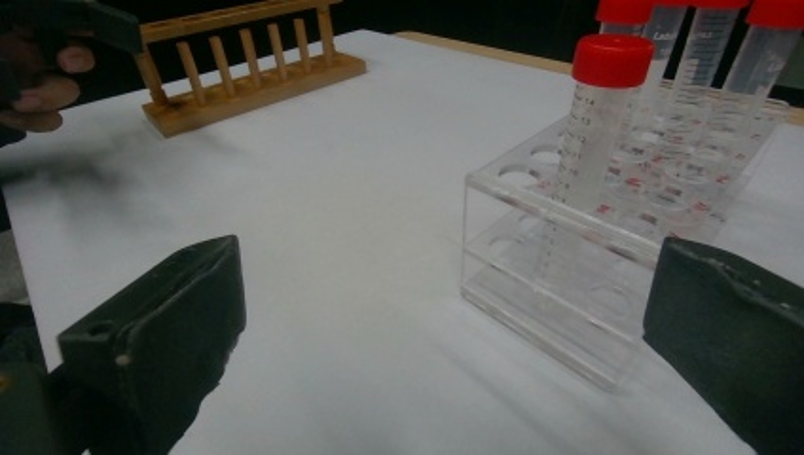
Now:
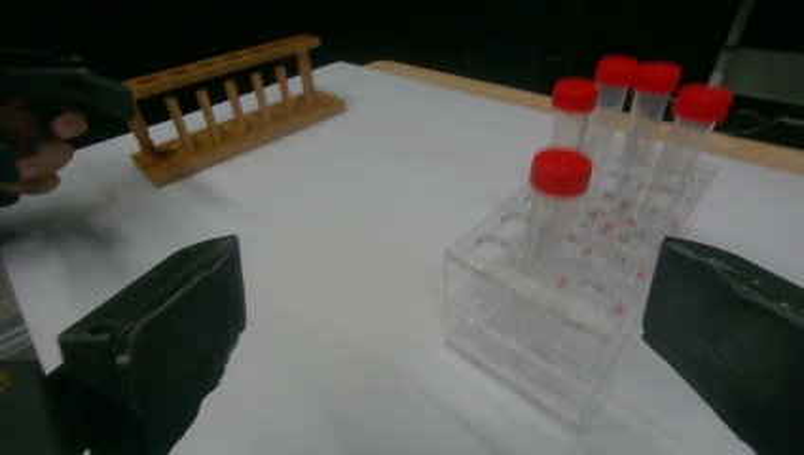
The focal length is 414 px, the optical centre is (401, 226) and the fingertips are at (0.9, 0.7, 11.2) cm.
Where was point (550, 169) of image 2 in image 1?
[600, 52]
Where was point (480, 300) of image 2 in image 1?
[502, 243]
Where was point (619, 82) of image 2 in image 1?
[677, 3]
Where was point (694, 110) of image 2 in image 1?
[774, 18]
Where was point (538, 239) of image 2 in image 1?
[578, 150]
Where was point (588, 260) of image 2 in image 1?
[635, 191]
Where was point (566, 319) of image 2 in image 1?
[608, 247]
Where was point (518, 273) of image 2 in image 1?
[551, 199]
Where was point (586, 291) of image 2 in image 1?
[633, 220]
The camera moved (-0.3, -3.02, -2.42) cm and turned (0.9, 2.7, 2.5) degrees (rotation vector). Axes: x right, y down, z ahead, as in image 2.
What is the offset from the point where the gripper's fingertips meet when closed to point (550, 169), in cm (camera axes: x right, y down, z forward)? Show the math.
In image 1: (600, 52)
Lens distortion: small
With the camera's turn undone = (600, 52) rotated by (-0.9, -2.7, -2.5) degrees = (568, 55)
Shift in y = 55 - 169 = -114 px
Pixels from centre = 55 - 226 = -171 px
Depth = (focal length * move down - pixels from centre * move ahead) / shift = (414 * (-3.02) - (-171) * (-2.42)) / (-114) = (-1250.28 - 413.82) / (-114) = -1664.1 / (-114) = 14.6 cm
Right of the camera = (x - centre x) * depth / focal length = (550 - 401) * 14.6 / 414 = 5.3 cm
Down from the camera = (y - centre y) * depth / focal length = (169 - 226) * 14.6 / 414 = -2.0 cm
Offset = (right, down, depth) - fingertips = (5.3, -2.0, 14.6) - (0.9, 0.7, 11.2) = (4.4, -2.7, 3.4) cm
Would closing now pinch that exact spot? no
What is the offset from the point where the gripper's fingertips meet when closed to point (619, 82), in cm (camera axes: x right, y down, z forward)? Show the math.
In image 1: (677, 3)
Lens distortion: small
With the camera's turn undone = (677, 3) rotated by (-0.9, -2.7, -2.5) degrees = (638, 7)
Shift in y = 7 - 82 = -75 px
Pixels from centre = 7 - 226 = -219 px
Depth = (focal length * move down - pixels from centre * move ahead) / shift = (414 * (-3.02) - (-219) * (-2.42)) / (-75) = (-1250.28 - 529.98) / (-75) = -1780.26 / (-75) = 23.7 cm
Right of the camera: about 12.6 cm
Down from the camera: about -8.4 cm
Offset = (right, down, depth) - fingertips = (12.6, -8.4, 23.7) - (0.9, 0.7, 11.2) = (11.7, -9.1, 12.5) cm
Would closing now pinch that exact spot? no
